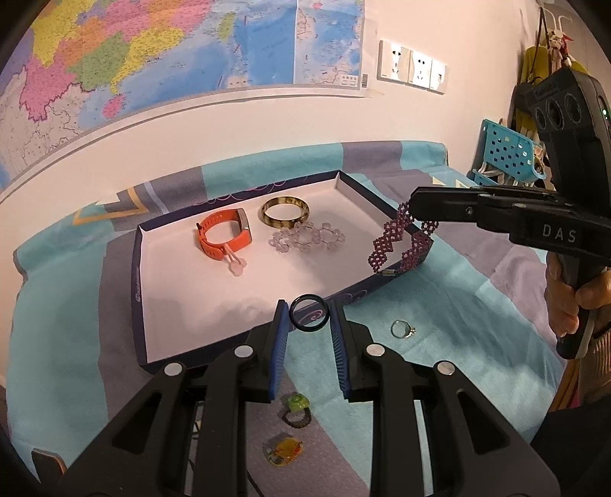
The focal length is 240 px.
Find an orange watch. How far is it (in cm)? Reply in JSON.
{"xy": [215, 250], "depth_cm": 22.6}
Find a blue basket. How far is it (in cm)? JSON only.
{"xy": [497, 145], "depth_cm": 59.1}
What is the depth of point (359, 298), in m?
0.210
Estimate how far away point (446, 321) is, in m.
0.191
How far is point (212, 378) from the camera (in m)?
0.062
